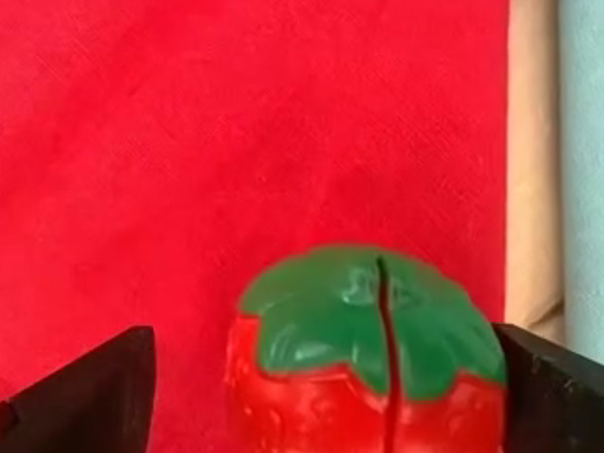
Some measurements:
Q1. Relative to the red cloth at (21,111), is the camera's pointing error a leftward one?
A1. no

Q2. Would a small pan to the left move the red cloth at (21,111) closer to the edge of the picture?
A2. no

